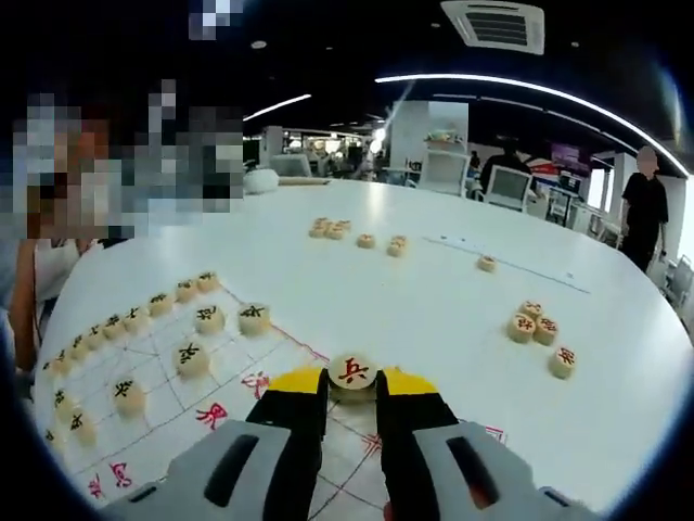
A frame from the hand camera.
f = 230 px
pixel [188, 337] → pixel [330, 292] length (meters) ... 0.135
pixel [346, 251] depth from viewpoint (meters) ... 0.301
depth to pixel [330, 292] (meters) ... 0.212
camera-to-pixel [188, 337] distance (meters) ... 0.143
